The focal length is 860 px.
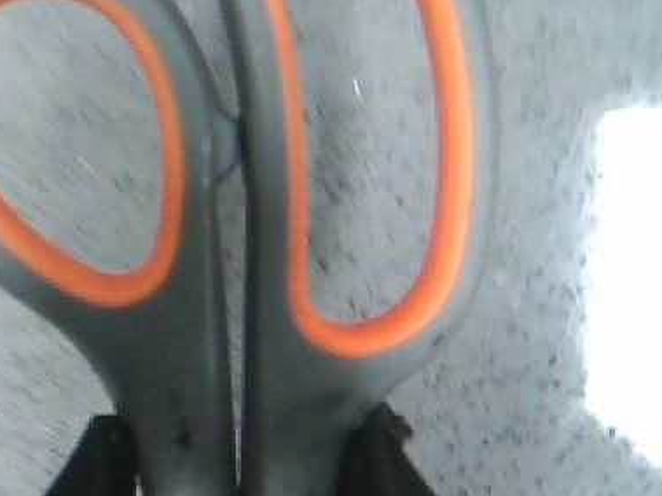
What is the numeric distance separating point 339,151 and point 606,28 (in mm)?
73

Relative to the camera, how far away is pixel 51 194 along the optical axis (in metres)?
0.243

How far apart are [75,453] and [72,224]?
0.507 ft

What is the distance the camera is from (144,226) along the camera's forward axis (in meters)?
0.241

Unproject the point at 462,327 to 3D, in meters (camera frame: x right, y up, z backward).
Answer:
(0.034, -0.021, -0.233)

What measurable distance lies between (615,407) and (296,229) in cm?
15.0

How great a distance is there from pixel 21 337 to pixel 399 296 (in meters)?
0.110

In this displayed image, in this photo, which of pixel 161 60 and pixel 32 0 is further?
pixel 32 0

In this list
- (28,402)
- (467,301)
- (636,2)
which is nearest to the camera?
(467,301)

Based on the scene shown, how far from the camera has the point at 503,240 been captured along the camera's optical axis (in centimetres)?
23.1

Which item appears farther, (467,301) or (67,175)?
(67,175)

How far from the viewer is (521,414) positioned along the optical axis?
233mm

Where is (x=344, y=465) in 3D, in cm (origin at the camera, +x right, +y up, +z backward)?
(0.2, -2.7, -10.7)

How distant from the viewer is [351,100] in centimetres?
23.3

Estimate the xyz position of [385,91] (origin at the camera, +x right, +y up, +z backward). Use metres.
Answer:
(0.014, 0.042, -0.232)

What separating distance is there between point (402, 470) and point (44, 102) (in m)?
0.181

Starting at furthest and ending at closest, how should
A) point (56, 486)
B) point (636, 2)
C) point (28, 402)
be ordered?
point (28, 402) > point (636, 2) > point (56, 486)

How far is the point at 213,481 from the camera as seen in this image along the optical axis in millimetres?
110

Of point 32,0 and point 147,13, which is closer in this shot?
point 147,13

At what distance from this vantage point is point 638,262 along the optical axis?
0.228 metres

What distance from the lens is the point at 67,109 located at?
0.793ft

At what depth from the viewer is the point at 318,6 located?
233mm

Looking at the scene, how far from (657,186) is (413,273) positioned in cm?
6.4
